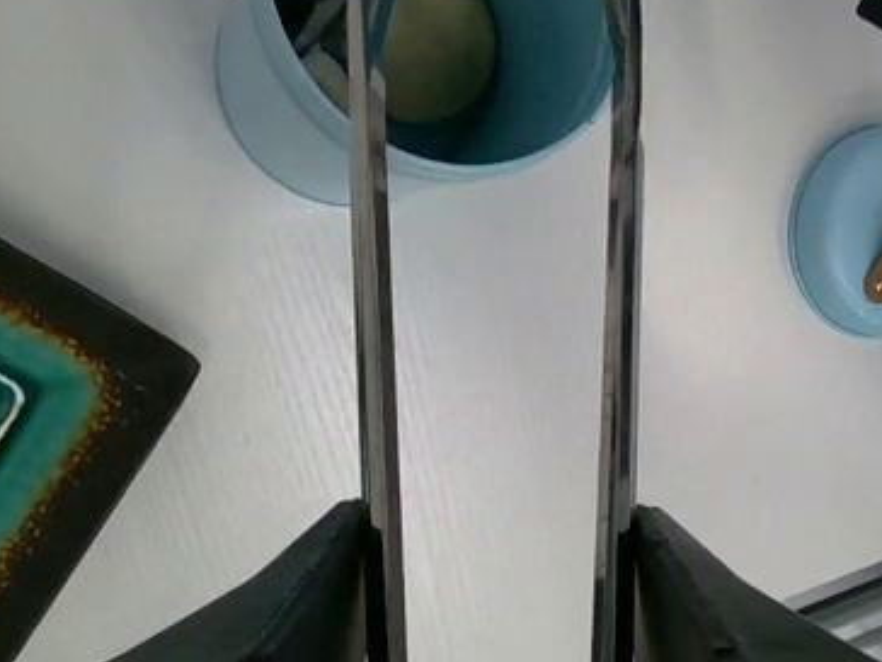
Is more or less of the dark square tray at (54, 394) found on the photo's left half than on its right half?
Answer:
more
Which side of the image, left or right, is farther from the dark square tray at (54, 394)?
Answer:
right
